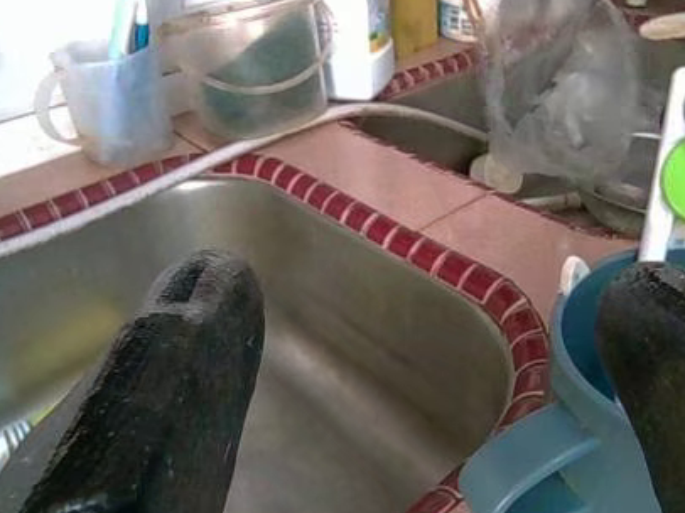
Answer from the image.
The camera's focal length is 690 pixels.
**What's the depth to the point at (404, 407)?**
I'd estimate 43.9 cm.

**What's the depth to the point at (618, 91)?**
I'd estimate 67.2 cm.

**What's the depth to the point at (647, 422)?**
I'd estimate 8.6 cm.

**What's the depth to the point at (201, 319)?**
I'd estimate 8.2 cm.

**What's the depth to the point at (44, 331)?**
I'd estimate 46.2 cm.

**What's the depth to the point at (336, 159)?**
I'd estimate 47.3 cm.

